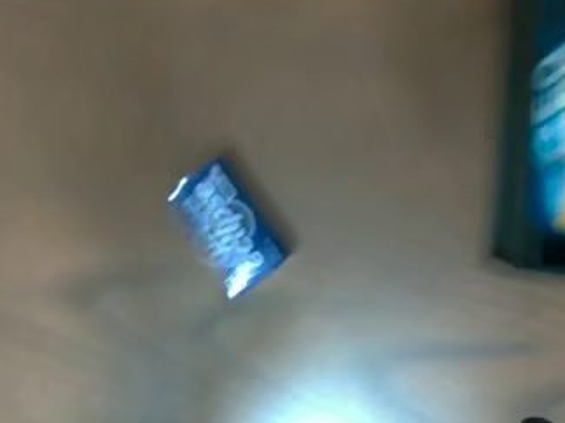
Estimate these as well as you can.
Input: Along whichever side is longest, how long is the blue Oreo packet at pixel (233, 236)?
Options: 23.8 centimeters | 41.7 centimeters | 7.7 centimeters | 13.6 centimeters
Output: 7.7 centimeters
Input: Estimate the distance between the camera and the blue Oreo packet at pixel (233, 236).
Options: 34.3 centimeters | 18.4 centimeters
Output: 34.3 centimeters
